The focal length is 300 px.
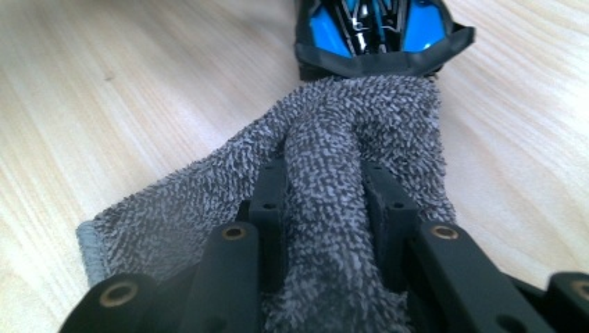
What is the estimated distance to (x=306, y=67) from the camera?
0.341 ft

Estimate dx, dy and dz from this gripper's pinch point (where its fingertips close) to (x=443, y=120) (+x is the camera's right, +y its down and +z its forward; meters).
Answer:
(0.059, -0.027, 0.024)

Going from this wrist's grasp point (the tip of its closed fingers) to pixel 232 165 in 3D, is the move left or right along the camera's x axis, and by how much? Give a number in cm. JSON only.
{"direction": "left", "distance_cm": 2.9}

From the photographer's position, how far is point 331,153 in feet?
0.273

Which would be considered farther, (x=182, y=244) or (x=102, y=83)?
(x=102, y=83)

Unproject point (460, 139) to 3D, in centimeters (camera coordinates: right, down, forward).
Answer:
(7.3, -1.2, 13.2)

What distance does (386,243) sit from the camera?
0.072 meters

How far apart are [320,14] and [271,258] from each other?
106 millimetres

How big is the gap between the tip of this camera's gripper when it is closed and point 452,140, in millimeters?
66

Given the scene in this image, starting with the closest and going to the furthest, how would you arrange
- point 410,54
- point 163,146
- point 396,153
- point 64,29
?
point 396,153 → point 410,54 → point 163,146 → point 64,29

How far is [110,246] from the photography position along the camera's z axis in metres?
0.089

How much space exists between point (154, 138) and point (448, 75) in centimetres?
14.3

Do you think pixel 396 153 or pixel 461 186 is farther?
pixel 461 186

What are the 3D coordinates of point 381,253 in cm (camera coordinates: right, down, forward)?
(2.1, 2.1, 7.3)

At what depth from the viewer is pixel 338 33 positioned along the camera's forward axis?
0.124m

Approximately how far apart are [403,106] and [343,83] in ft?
0.063

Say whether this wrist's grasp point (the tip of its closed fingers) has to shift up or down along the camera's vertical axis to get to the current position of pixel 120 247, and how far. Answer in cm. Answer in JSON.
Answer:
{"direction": "down", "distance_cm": 1.8}

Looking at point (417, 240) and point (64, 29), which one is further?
point (64, 29)

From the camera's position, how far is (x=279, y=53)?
0.157 meters

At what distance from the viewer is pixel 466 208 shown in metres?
0.121

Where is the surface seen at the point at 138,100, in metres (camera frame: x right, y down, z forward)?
(-0.078, -0.033, 0.151)

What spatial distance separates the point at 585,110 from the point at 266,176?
0.149 m

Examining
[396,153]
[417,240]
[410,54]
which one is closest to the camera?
[417,240]

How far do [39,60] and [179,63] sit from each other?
80 millimetres

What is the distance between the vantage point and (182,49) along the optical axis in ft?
0.531

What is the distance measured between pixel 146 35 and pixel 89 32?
0.035 m

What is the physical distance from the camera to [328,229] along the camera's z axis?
2.86 inches
